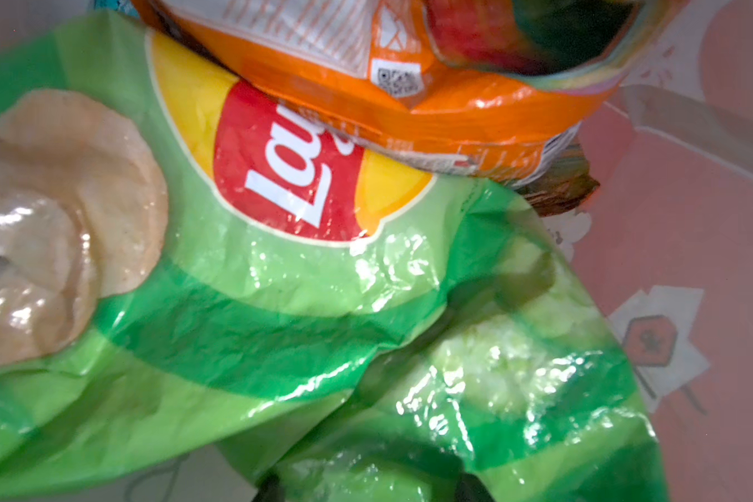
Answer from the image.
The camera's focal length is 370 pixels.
### how far ahead along the gripper direction is the green packet at column 355, row 322
Measure in inches. Digits only.
0.7

### How far across, left or right, is the green packet at column 355, row 322 from the jaws (inches)?
left 0.1

### In the robot's wrist image, does the tool tip move up or down to aim at the green packet at column 355, row 322?
up

